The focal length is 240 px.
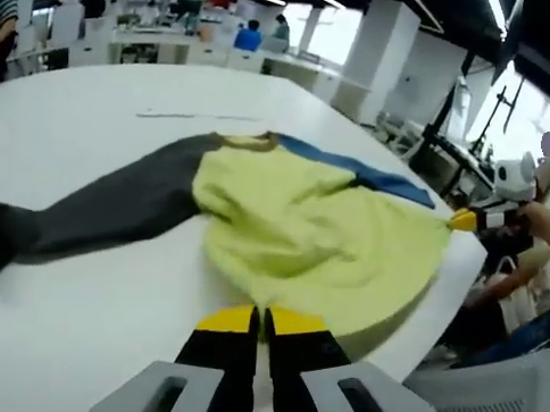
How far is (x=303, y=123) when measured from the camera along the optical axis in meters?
0.646

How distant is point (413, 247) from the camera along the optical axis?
0.288 meters

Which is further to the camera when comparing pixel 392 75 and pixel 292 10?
pixel 292 10

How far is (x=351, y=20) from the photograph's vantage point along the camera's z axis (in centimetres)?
404.0

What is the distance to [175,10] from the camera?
13.170 feet

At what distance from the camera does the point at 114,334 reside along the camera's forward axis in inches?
5.52

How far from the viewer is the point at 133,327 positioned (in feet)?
0.500

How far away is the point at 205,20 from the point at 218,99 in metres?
5.807

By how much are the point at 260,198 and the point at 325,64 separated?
5462 millimetres

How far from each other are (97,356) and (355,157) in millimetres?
611

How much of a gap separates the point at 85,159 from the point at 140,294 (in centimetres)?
24.0

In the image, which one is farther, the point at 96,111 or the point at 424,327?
the point at 96,111

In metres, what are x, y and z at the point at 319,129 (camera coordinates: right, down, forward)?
(0.127, -0.211, 0.643)

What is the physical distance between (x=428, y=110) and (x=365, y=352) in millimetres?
4897

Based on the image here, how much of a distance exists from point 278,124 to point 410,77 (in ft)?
15.884

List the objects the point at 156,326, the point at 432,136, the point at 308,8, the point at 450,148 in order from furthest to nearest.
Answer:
the point at 308,8 > the point at 432,136 > the point at 450,148 > the point at 156,326

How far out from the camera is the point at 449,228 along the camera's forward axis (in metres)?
0.302

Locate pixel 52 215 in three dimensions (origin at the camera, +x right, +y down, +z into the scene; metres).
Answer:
(-0.249, 0.011, 0.186)

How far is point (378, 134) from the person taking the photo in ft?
11.055

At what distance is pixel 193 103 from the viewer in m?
0.532

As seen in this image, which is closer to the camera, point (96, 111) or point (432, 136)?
point (96, 111)

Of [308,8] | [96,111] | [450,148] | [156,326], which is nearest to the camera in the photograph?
[156,326]

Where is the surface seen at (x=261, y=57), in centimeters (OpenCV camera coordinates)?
(-11.6, -156.8, 220.0)
